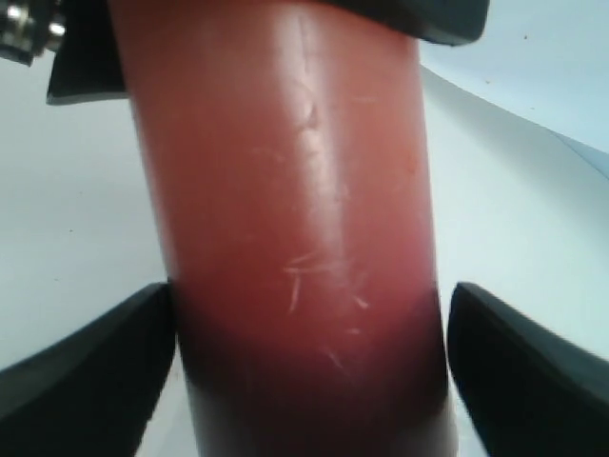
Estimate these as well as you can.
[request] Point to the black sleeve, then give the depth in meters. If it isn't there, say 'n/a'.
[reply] n/a
[request] Find the bottle and give the pixel. If it isn't there, say 'n/a'.
[reply] 296,219
[request] What's the distance to the point at 348,168 from the camera position? A rough figure will do. Reply in plain English.
[reply] About 0.09 m.
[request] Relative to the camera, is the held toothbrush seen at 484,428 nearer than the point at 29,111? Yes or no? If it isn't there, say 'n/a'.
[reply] n/a
